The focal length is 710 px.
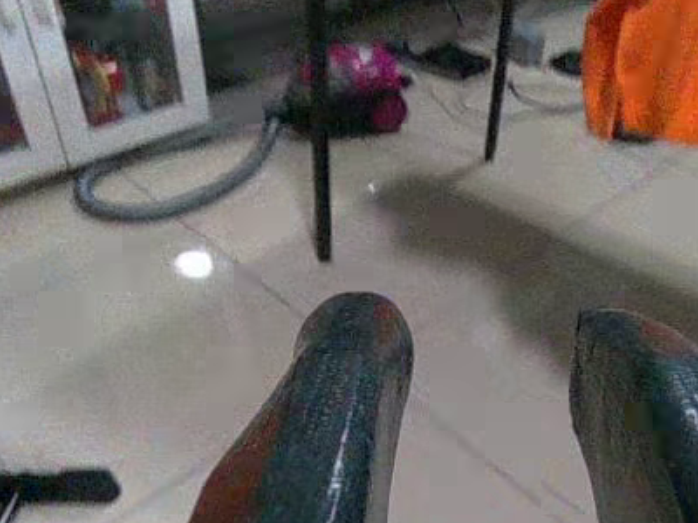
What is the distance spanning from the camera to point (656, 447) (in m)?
0.06

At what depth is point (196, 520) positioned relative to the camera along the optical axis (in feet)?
0.21

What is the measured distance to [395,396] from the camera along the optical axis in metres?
0.08

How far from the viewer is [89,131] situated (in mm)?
1532

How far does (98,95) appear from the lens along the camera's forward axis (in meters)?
1.53

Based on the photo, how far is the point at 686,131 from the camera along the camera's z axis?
0.66 m

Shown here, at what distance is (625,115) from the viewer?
71.6 cm

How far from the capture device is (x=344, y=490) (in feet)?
0.20

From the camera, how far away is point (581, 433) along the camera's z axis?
8.9 centimetres
